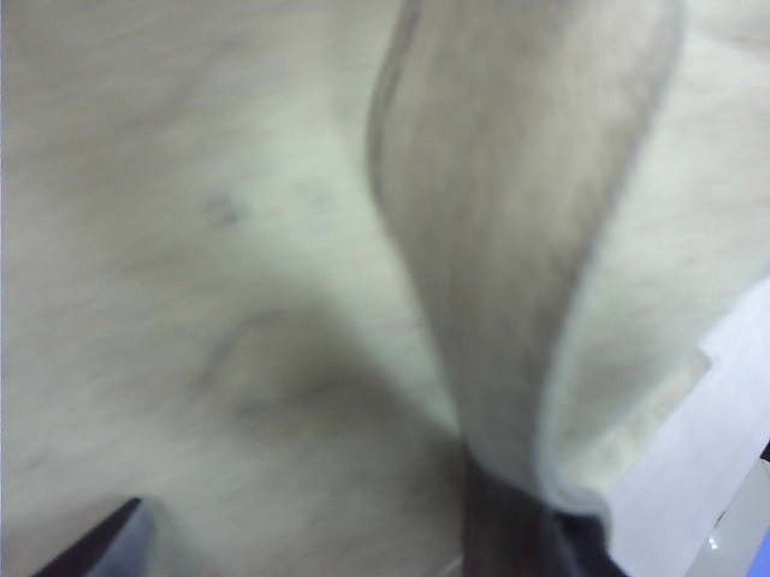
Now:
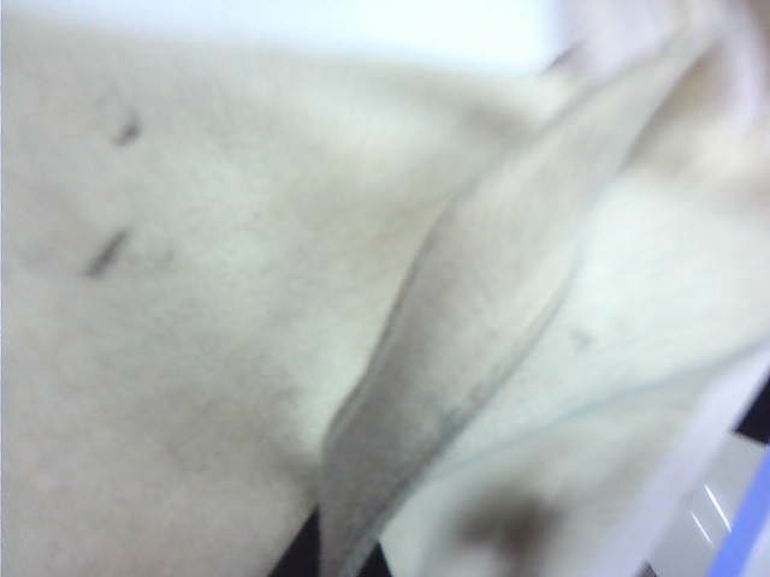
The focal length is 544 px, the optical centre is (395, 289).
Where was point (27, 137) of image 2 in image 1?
out of view
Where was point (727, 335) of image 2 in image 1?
out of view
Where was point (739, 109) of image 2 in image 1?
out of view
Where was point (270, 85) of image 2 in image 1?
out of view
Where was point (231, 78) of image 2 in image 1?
out of view
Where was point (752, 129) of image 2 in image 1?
out of view
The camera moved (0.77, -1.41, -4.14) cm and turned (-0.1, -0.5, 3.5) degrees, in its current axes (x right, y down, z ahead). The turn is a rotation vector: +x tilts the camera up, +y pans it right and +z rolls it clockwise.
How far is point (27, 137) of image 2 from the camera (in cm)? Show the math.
Match in image 1: out of view, so can't triangulate
Depth by eye: about 17.4 cm
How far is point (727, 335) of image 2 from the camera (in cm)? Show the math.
Match in image 1: out of view, so can't triangulate
Depth by eye: about 34.1 cm
